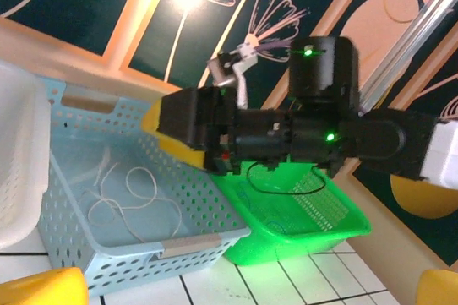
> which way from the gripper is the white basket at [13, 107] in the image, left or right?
left
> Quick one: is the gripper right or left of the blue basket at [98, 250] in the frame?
right
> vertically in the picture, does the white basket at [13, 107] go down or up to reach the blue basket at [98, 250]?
down
